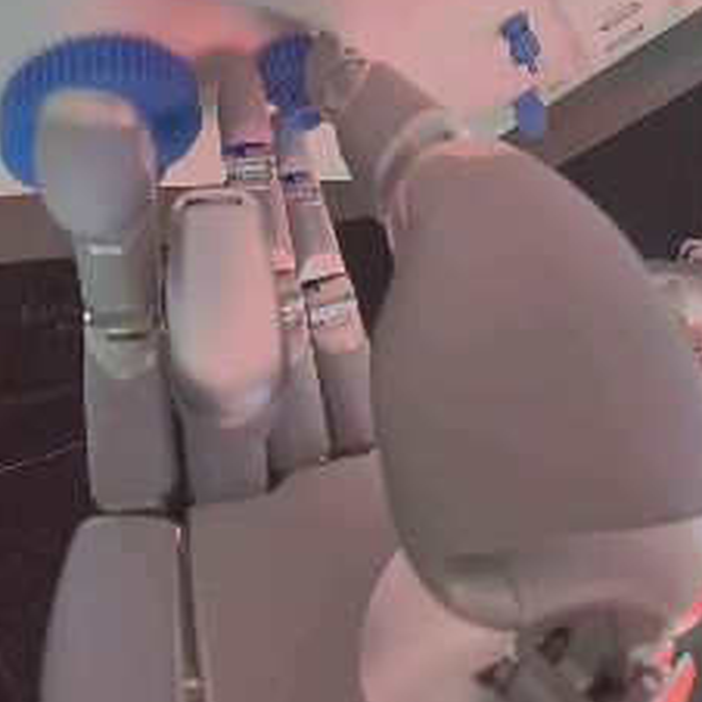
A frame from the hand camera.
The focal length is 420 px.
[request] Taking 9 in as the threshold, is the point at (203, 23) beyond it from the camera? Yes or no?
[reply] No
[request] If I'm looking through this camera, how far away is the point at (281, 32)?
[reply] About 4.4 in
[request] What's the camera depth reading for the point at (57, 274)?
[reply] About 25.1 in
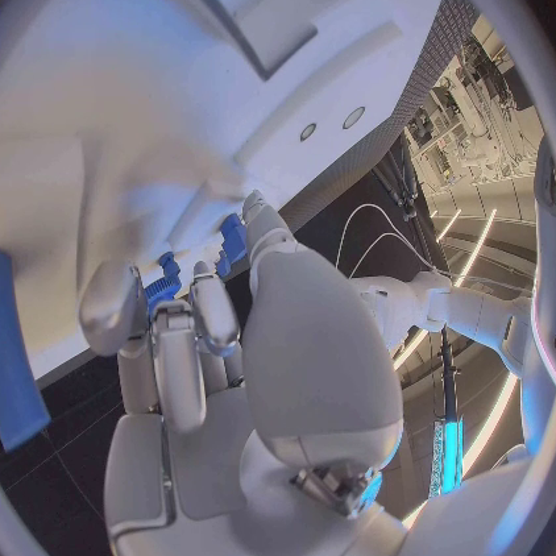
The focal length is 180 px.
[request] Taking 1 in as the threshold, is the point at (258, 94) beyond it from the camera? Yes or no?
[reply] Yes
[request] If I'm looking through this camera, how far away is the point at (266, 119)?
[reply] About 3.0 in
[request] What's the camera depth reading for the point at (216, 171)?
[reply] About 3.5 in
